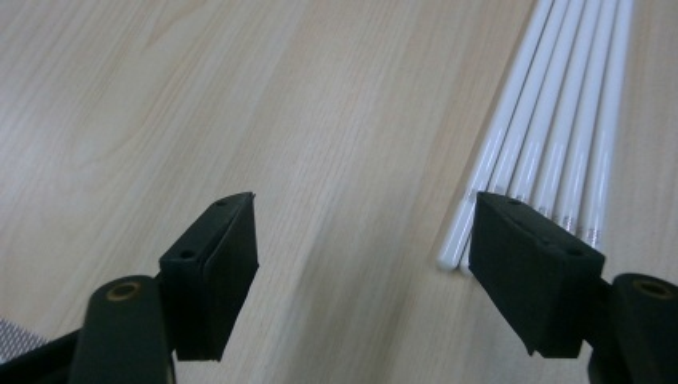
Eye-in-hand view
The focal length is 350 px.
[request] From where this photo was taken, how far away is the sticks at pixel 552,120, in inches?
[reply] 5.8 in
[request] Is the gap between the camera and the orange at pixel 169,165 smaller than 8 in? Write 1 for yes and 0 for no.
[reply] I don't see any orange in this image.
